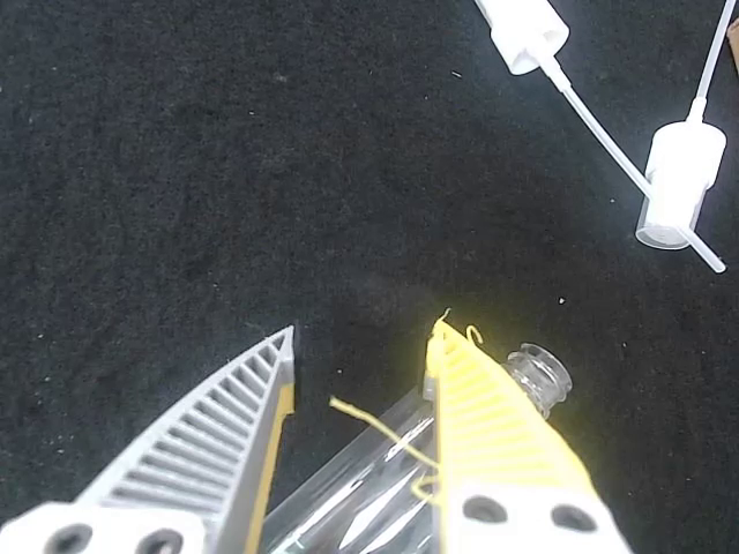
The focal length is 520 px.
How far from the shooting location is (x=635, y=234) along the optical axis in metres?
0.19

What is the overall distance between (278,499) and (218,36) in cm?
16.0

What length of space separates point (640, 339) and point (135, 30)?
20.9 cm

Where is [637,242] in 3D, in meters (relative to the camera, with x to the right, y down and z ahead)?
(0.102, -0.010, 0.191)

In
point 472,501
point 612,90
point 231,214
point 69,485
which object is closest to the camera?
point 472,501

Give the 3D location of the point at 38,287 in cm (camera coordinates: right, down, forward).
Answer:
(-9.7, 0.5, 16.2)

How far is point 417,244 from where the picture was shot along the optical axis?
181 mm

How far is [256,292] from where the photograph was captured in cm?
17.0

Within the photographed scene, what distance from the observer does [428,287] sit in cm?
17.8

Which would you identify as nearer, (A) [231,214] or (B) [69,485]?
(B) [69,485]

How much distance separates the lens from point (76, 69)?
0.18 metres

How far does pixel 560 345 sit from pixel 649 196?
6.6 cm

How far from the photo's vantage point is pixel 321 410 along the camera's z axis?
0.536 feet

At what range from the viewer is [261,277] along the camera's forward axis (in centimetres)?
17.2

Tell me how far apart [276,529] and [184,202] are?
4.16 inches

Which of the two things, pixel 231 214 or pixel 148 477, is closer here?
pixel 148 477

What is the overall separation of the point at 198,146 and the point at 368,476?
12.2 centimetres

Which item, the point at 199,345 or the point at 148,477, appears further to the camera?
the point at 199,345

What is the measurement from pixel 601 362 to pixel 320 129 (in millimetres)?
126

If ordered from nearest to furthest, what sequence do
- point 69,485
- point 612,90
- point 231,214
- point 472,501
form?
point 472,501 → point 69,485 → point 231,214 → point 612,90

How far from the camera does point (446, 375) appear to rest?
0.375 ft

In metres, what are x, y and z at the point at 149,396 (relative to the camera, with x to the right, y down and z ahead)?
(-0.062, 0.038, 0.158)

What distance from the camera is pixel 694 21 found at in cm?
22.2
